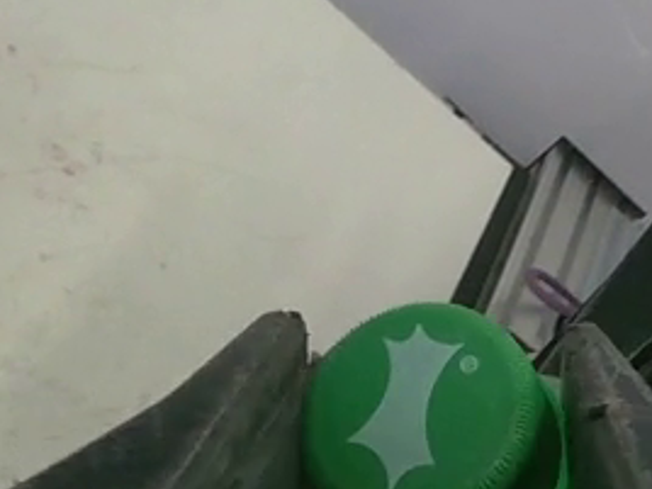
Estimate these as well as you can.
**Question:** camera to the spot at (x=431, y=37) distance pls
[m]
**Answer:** About 0.78 m.

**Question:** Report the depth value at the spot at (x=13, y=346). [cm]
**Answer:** About 49 cm.

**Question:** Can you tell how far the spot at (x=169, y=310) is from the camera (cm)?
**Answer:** About 54 cm.

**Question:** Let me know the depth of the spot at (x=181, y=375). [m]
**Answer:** About 0.53 m.

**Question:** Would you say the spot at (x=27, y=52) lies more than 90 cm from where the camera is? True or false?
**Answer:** False.

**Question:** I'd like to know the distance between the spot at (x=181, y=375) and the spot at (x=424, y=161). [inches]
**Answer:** About 10 in.

